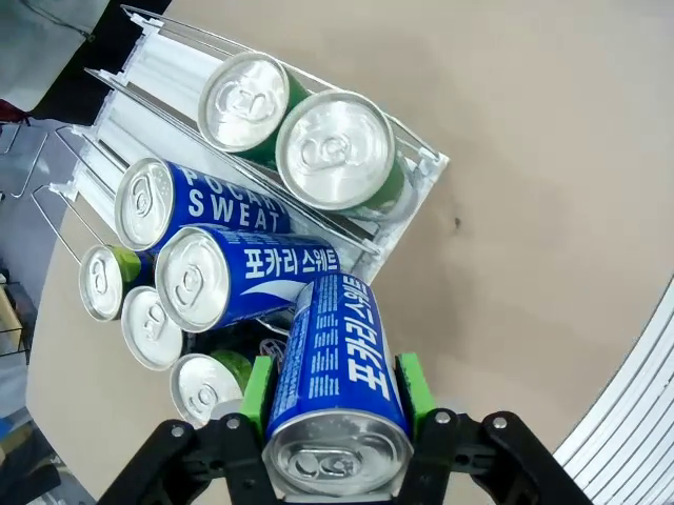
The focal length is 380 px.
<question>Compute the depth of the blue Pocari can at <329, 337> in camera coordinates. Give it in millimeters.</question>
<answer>140</answer>
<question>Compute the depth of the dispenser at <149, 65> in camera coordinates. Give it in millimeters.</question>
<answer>355</answer>
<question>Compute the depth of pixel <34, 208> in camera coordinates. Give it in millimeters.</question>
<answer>1715</answer>
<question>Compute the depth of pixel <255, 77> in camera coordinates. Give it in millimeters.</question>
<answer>170</answer>
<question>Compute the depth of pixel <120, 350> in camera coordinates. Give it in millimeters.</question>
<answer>381</answer>
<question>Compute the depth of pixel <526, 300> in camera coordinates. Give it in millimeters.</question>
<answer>268</answer>
